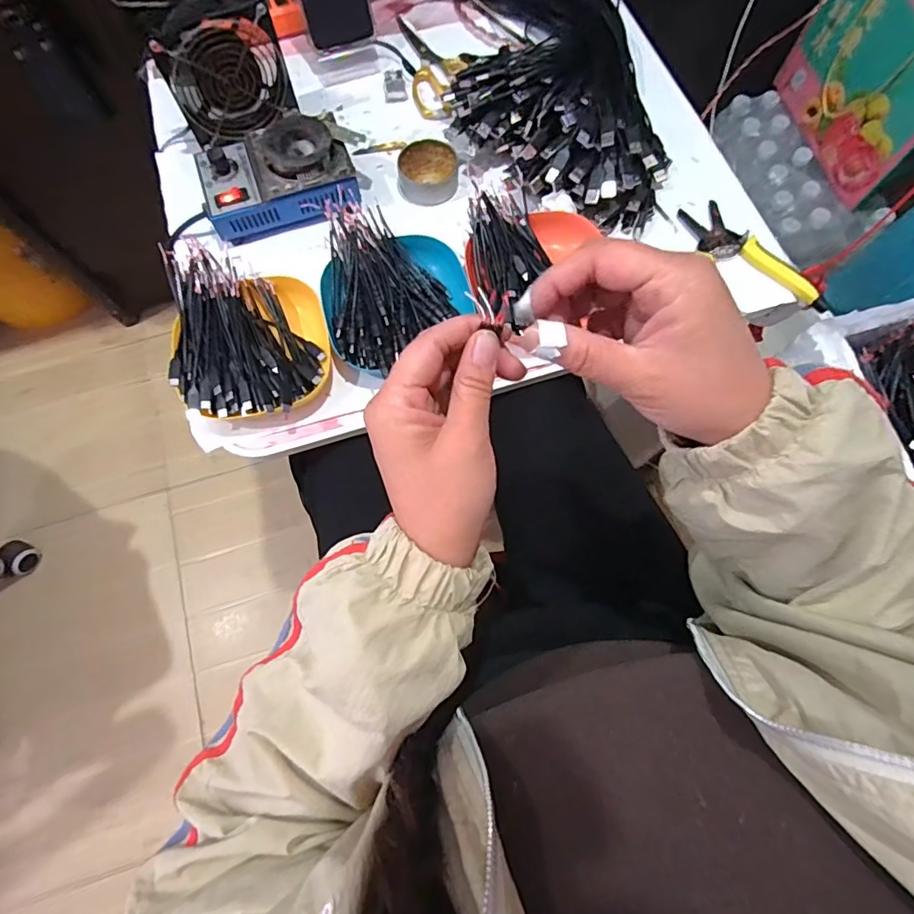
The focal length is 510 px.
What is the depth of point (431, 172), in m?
0.54
